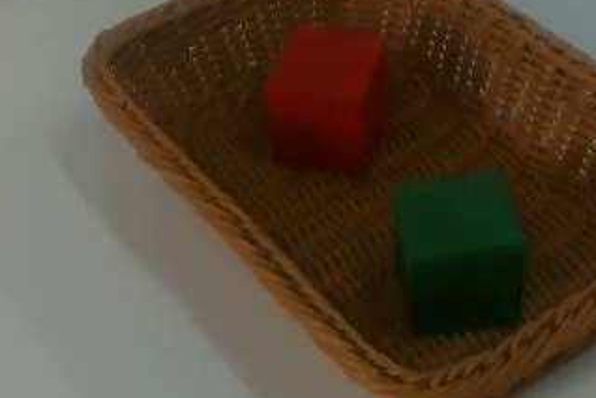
Jaw opening for the green cube at pixel (460, 235)?
(a) 0.030 m
(b) 0.052 m
(b) 0.052 m
Not the pixel distance, the real one: how far is the red cube at pixel (327, 85) from the green cube at pixel (460, 235)?
(a) 0.118 m
(b) 0.054 m
(a) 0.118 m
